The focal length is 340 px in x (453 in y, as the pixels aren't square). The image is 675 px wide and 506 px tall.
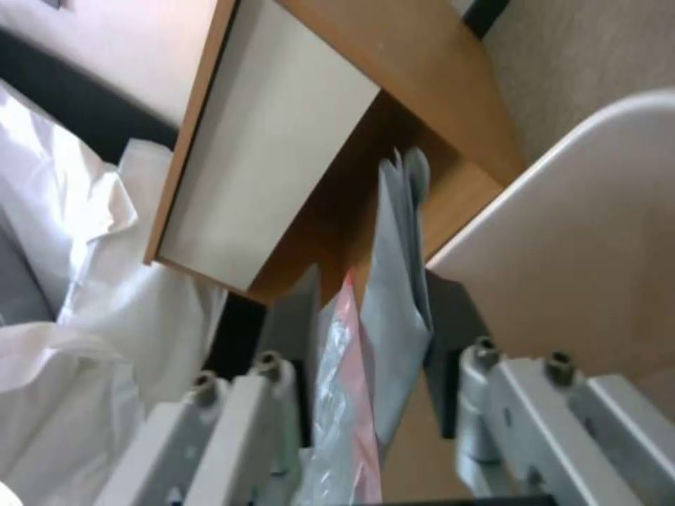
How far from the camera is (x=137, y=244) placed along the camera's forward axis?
60.0 cm

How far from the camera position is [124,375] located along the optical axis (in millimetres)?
451

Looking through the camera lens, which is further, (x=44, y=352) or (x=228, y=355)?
(x=228, y=355)

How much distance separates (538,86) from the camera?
1.760ft

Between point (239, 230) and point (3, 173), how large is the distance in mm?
461

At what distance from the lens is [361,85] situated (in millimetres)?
350

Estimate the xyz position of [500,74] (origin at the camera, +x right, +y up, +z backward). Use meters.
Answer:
(0.289, 0.238, -0.605)

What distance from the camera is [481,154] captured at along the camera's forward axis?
424 millimetres

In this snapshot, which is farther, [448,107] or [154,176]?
[154,176]

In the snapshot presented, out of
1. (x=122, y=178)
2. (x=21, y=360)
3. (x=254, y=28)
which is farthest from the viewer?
(x=122, y=178)

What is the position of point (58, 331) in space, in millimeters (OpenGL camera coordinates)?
(-341, -72, -410)

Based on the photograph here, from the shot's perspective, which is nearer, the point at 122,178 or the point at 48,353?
the point at 48,353

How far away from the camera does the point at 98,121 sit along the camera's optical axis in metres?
0.690

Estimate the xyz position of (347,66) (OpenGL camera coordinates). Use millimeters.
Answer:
(9, 138, -337)

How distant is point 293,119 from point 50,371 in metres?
0.347

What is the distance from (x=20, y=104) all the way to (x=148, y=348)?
1.352 feet

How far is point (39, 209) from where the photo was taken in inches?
23.78

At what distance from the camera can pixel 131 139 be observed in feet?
2.360

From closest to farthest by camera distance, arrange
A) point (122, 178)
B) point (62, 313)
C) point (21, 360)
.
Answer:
point (21, 360), point (62, 313), point (122, 178)

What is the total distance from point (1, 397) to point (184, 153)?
26.0 centimetres

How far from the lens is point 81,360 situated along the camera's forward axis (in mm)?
416

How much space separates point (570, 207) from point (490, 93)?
409 millimetres

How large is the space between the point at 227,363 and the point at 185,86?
0.440 meters
